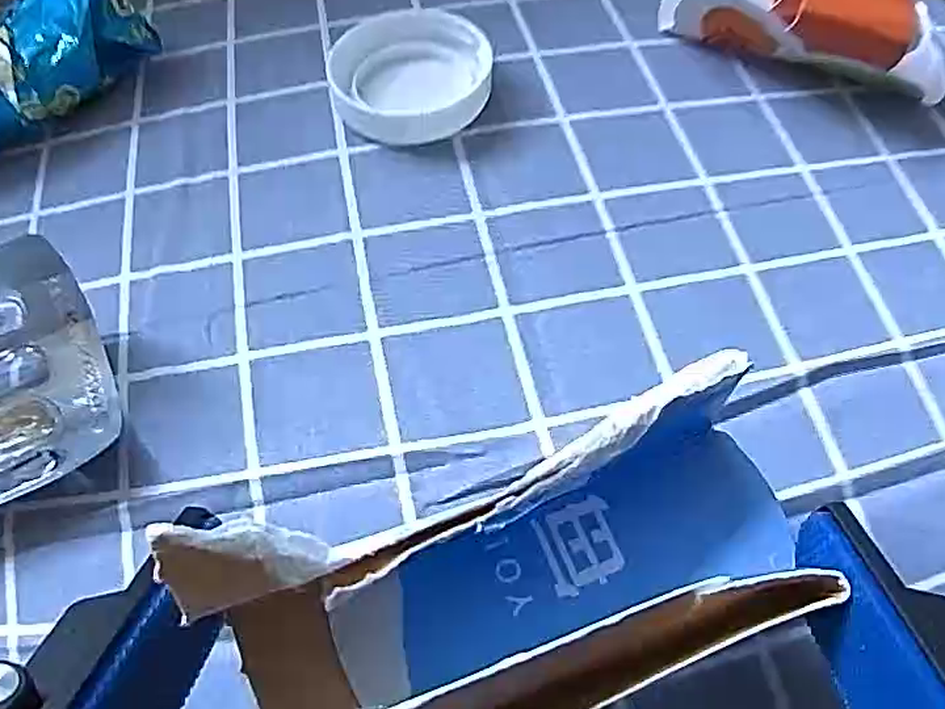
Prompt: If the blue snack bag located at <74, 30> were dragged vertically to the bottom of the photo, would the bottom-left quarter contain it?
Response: yes

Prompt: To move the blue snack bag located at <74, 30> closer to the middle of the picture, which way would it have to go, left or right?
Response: right

